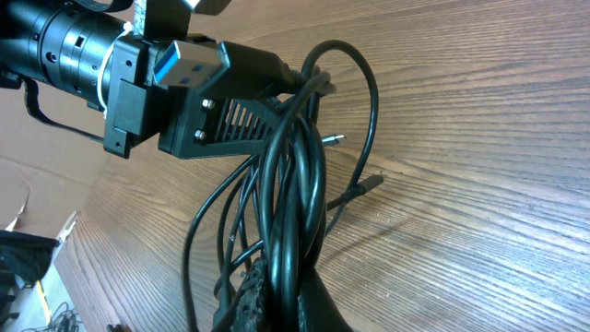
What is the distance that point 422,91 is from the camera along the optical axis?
0.338 m

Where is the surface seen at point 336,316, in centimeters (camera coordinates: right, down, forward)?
(0.9, 3.0, 6.0)

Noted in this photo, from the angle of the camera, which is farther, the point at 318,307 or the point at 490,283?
the point at 490,283

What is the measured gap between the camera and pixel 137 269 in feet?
1.709

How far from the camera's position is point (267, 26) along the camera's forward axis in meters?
0.594

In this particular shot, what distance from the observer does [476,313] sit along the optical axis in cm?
23.3

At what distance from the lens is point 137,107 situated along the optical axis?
0.508ft

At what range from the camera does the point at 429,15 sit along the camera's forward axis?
374 mm

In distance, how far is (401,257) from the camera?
281 mm

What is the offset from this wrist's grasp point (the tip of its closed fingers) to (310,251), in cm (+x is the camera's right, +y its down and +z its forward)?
(0.6, -0.8, -0.3)

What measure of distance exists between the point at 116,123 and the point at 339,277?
249 millimetres

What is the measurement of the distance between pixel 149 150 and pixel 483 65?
644 mm

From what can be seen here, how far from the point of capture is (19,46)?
172 millimetres

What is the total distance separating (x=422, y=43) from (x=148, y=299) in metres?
0.542

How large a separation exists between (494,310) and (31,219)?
3.018 feet

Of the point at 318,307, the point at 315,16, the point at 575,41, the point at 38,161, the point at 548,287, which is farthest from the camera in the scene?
the point at 38,161

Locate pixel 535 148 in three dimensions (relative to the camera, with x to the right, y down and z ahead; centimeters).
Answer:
(20.8, -1.3, 25.4)

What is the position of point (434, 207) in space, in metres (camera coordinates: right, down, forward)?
(0.134, 0.041, 0.282)

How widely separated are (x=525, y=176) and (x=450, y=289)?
11.4cm

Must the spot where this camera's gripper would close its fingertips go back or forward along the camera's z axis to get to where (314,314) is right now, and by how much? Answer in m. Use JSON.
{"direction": "back", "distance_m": 0.035}

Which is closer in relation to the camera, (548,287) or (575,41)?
(548,287)

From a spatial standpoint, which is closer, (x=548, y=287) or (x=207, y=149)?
(x=207, y=149)

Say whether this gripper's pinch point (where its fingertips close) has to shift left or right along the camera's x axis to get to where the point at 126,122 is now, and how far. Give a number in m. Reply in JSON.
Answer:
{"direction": "left", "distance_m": 0.088}

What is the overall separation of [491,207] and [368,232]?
11.3 cm

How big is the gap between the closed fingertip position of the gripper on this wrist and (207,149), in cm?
11.6

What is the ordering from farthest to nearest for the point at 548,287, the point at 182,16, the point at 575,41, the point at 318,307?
1. the point at 575,41
2. the point at 548,287
3. the point at 182,16
4. the point at 318,307

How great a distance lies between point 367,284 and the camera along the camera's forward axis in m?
0.290
